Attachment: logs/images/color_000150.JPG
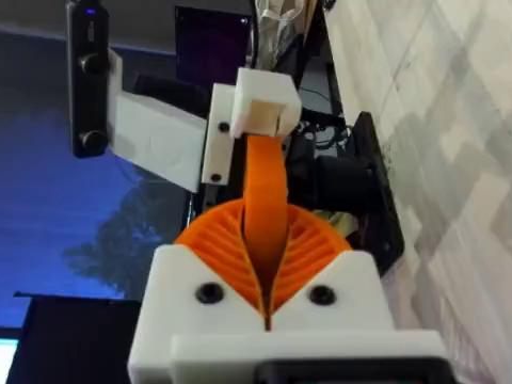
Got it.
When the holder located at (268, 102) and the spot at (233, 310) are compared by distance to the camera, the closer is the spot at (233, 310).
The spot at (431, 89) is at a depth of 13.8in.
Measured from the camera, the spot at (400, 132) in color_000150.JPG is 15.8in away.
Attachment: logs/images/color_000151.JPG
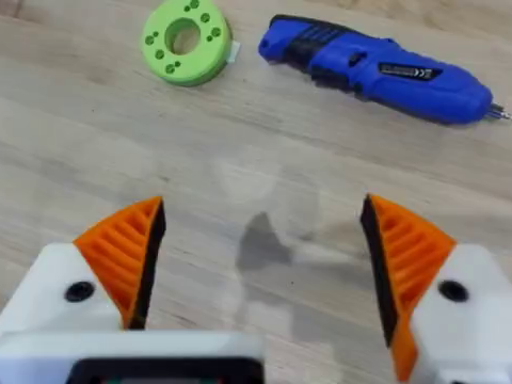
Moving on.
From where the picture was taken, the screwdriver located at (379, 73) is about 12.9in away.
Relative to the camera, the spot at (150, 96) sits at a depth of 16.0in.
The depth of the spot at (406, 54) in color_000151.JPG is 13.0in.
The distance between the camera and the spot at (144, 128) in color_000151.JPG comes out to 15.9in.
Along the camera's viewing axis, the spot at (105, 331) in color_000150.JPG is 66.0in out.
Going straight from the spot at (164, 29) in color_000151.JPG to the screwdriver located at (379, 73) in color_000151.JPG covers 8.4in.
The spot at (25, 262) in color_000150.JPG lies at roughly 84.2in from the camera.
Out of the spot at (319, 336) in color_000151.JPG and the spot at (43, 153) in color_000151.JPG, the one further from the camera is the spot at (43, 153) in color_000151.JPG.
